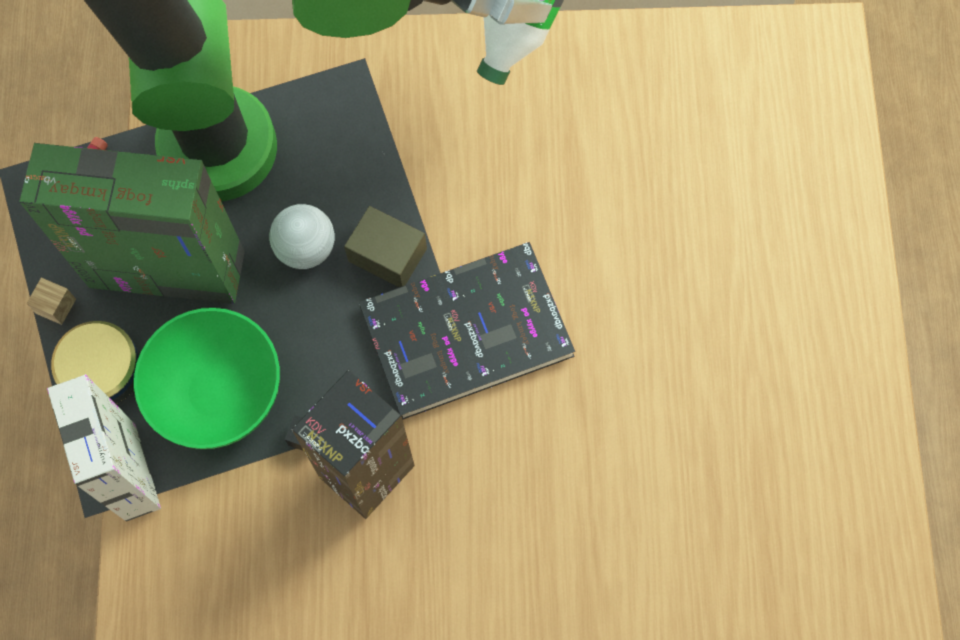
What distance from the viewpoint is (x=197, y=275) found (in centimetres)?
139.4

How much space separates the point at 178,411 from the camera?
4.664ft

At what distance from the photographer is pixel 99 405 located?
126.8 centimetres

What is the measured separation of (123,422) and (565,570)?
0.453m

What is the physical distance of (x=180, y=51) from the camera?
126.7cm

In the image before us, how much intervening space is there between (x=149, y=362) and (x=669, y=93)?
2.052ft

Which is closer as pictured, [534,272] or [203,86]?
[203,86]

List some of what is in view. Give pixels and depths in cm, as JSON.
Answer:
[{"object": "can", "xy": [97, 358], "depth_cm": 141.3}, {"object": "box", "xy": [356, 443], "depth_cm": 121.4}]

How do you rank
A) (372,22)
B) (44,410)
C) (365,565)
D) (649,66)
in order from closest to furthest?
(372,22) → (365,565) → (649,66) → (44,410)

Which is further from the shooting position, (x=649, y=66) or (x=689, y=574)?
(x=649, y=66)

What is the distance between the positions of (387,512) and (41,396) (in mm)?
1051

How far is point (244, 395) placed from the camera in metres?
1.430

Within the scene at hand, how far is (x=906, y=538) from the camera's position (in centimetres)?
137.7

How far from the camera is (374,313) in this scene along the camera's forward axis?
1.441m

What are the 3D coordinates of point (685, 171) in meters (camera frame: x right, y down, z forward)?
(0.220, -0.159, 1.507)

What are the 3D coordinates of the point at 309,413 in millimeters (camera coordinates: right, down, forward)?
(-148, 81, 1223)

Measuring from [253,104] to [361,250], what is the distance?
0.691ft

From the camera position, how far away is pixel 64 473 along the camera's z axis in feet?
7.237
